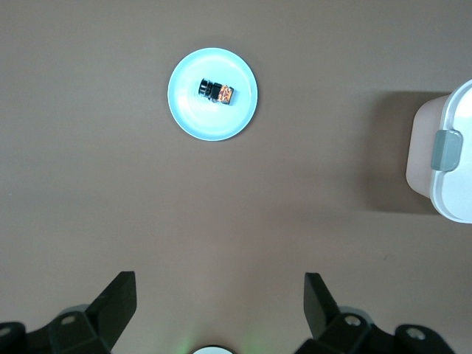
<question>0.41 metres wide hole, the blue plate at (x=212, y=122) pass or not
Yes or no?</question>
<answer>yes</answer>
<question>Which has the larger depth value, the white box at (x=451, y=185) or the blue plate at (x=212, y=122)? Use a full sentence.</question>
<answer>When the white box at (x=451, y=185) and the blue plate at (x=212, y=122) are compared by camera distance, the farther is the blue plate.</answer>
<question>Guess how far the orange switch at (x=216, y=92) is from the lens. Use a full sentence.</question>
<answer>Seen from the camera, the orange switch at (x=216, y=92) lies at a depth of 57.1 centimetres.</answer>
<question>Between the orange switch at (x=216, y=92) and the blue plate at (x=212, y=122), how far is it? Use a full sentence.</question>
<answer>The distance of the blue plate at (x=212, y=122) from the orange switch at (x=216, y=92) is about 6.4 centimetres.</answer>
